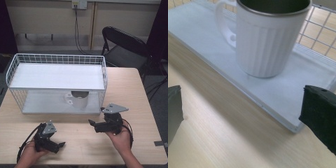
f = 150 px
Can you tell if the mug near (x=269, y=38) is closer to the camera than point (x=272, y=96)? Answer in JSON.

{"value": true}

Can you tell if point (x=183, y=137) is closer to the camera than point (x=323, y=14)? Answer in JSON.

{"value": true}

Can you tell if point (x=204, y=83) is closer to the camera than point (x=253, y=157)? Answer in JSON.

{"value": false}

